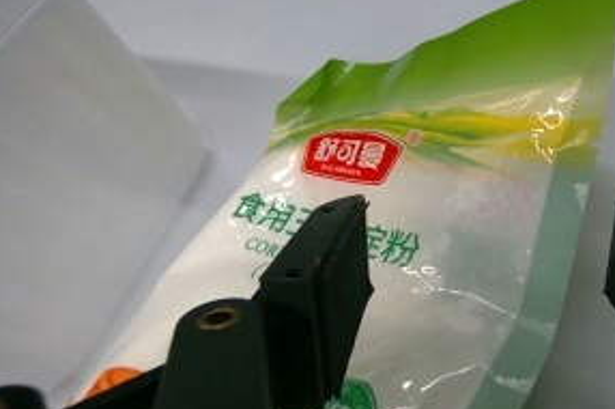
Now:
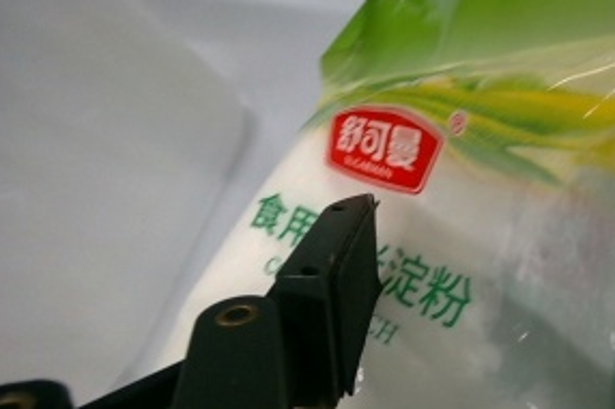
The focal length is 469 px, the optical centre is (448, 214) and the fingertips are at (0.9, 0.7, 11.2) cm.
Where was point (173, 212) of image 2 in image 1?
[136, 224]
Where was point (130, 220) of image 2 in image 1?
[100, 225]
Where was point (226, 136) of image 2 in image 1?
[187, 167]
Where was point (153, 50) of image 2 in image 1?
[143, 90]
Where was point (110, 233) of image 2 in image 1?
[83, 234]
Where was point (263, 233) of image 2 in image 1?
[244, 221]
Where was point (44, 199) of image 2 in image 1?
[35, 196]
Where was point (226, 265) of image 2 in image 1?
[206, 246]
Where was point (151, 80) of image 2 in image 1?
[137, 112]
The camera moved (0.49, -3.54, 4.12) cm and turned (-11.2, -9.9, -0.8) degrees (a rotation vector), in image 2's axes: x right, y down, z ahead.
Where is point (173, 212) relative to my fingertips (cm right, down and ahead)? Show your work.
Same point in image 1: (136, 224)
Lens distortion: small
Without the rotation = (136, 224) rotated by (11.2, 9.9, 0.8) degrees = (239, 131)
Parallax in y = 131 - 212 = -81 px
Pixels from centre = 131 - 214 = -83 px
Depth = (focal length × move down - pixels from centre × move ahead) / parallax = (469 × (-3.54) - (-83) × 4.12) / (-81) = (-1660.26 - (-341.96)) / (-81) = -1318.3 / (-81) = 16.3 cm
Right of the camera = (x - centre x) × depth / focal length = (173 - 448) × 16.3 / 469 = -9.6 cm
Down from the camera = (y - centre y) × depth / focal length = (212 - 214) × 16.3 / 469 = -0.1 cm
From the fingertips = (right, down, depth) - fingertips = (-9.6, -0.1, 16.3) - (0.9, 0.7, 11.2) = (-10.5, -0.8, 5.1) cm
If I closed now, would that point be between the fingertips? no
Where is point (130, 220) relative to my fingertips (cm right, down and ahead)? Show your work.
Same point in image 1: (100, 225)
Lens distortion: small
Without the rotation = (100, 225) rotated by (11.2, 9.9, 0.8) degrees = (209, 132)
Parallax in y = 132 - 220 = -88 px
Pixels from centre = 132 - 214 = -82 px
Depth = (focal length × move down - pixels from centre × move ahead) / parallax = (469 × (-3.54) - (-82) × 4.12) / (-88) = (-1660.26 - (-337.84)) / (-88) = -1322.42 / (-88) = 15.0 cm
Right of the camera = (x - centre x) × depth / focal length = (130 - 448) × 15.0 / 469 = -10.2 cm
Down from the camera = (y - centre y) × depth / focal length = (220 - 214) × 15.0 / 469 = 0.2 cm
From the fingertips = (right, down, depth) - fingertips = (-10.2, 0.2, 15.0) - (0.9, 0.7, 11.2) = (-11.1, -0.5, 3.8) cm
If I closed now, would that point be between the fingertips? no
